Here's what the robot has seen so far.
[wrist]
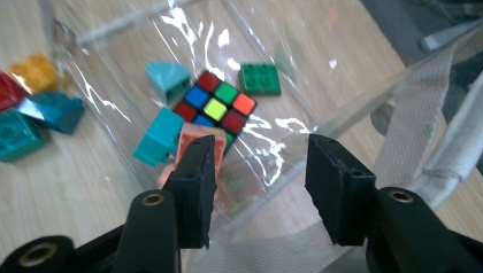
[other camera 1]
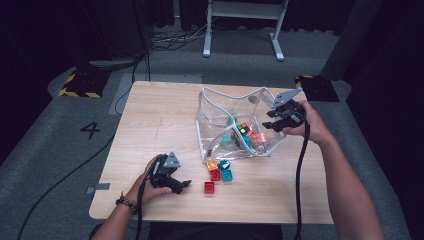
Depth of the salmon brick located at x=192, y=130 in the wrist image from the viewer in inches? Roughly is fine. I'd say 7in.
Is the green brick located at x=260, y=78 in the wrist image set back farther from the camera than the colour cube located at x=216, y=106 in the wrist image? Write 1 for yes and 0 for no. 1
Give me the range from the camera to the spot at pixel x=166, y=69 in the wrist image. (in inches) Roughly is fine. About 9in from the camera.
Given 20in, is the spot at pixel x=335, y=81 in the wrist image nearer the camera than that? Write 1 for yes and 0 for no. 1
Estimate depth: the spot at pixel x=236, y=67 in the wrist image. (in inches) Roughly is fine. About 11in from the camera.
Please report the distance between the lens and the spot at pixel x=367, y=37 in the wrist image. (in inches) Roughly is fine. Looks like 14in.
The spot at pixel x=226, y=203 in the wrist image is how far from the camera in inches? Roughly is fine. Approximately 10in.
